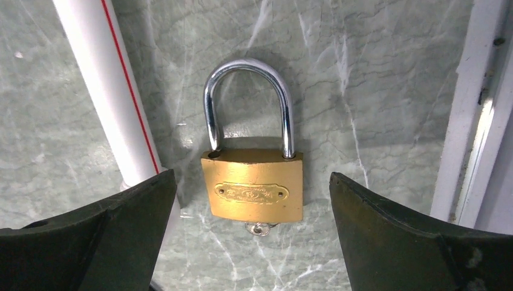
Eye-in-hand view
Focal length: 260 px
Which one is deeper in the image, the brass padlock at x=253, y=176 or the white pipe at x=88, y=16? the brass padlock
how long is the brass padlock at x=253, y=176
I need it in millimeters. 109 mm
